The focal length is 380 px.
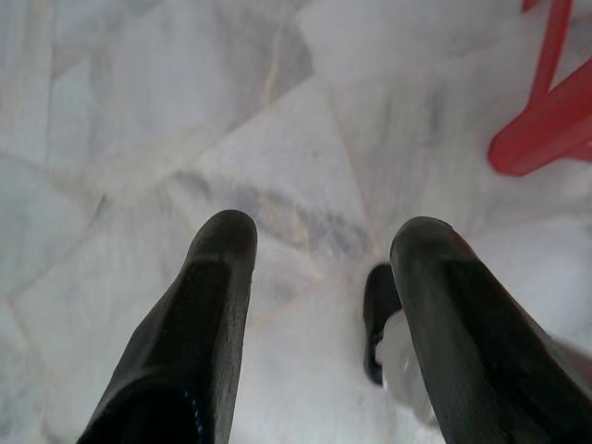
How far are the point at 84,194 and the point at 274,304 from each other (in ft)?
1.494

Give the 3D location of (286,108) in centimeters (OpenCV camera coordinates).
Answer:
(-2.6, -21.4, 70.3)

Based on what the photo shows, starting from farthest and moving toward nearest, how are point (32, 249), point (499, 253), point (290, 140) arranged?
point (32, 249) → point (290, 140) → point (499, 253)

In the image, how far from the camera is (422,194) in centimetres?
64.8

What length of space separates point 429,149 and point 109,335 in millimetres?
688

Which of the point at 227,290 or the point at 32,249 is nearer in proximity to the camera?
the point at 227,290

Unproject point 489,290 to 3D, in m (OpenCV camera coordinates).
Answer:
(0.035, 0.013, 0.069)

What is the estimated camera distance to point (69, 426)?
708mm

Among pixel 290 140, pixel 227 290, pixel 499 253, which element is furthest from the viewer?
pixel 290 140

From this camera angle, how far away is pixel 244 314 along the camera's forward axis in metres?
0.097

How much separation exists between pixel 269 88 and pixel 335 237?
31.1 cm

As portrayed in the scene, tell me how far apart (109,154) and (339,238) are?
50.1 cm

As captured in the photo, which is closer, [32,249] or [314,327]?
[314,327]

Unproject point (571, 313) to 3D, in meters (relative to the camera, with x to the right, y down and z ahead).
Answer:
(0.437, 0.146, 0.599)

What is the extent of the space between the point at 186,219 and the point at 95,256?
0.204 metres

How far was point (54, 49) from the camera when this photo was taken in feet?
2.749

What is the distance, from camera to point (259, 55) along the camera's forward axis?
725 millimetres

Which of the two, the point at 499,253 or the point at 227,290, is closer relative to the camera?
the point at 227,290

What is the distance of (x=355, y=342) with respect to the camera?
63.8 cm

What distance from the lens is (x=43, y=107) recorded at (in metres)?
0.823

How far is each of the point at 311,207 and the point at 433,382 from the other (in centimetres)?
59.6

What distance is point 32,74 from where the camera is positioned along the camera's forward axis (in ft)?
2.750

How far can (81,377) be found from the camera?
0.713m
